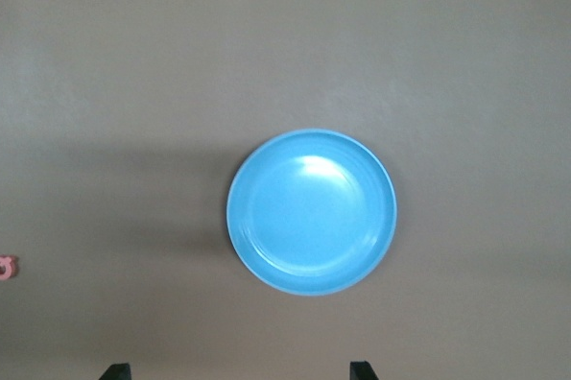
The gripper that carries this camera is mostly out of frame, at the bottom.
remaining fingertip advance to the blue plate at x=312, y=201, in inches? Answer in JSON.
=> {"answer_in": 11.5}
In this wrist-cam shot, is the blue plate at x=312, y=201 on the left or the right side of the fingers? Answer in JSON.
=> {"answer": "right"}
